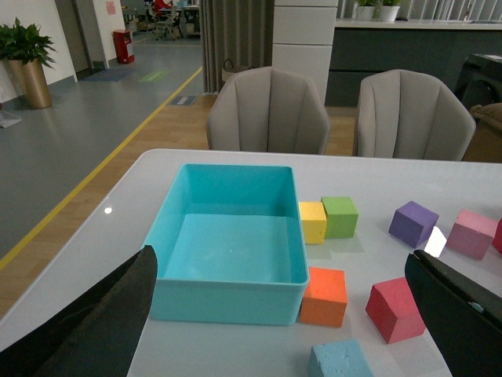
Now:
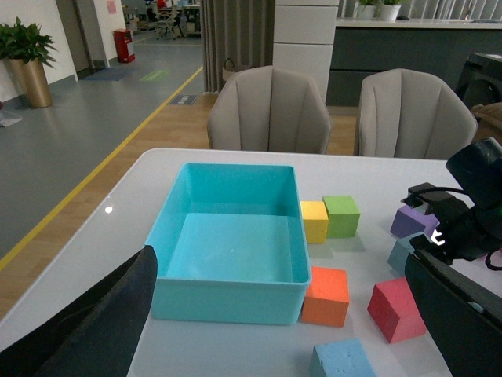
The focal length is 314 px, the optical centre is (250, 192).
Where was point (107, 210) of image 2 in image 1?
[106, 210]
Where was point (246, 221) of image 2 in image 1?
[245, 222]
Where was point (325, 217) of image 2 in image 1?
[323, 218]
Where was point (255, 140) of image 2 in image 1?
[254, 141]
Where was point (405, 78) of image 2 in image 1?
[403, 78]
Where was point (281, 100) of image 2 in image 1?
[280, 101]
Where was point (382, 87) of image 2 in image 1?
[381, 88]
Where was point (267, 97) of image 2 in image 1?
[266, 98]
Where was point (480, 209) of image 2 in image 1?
moved
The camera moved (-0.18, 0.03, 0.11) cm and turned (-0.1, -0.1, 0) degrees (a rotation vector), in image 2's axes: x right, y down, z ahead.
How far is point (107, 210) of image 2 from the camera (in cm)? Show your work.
Same point in image 1: (106, 210)
Lens distortion: small
With the camera's turn undone = (106, 210) rotated by (0.1, 0.1, 0) degrees = (107, 209)
Shift in y = 209 - 210 = -1 px, too small to triangulate
Depth by eye: about 70.2 cm
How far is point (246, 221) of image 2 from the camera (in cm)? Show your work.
Same point in image 1: (245, 222)
Lens distortion: small
With the camera's turn undone = (245, 222) rotated by (0.1, 0.1, 0) degrees = (246, 221)
Shift in x = 246 - 246 = 0 px, too small to triangulate
Depth by eye: about 66.0 cm
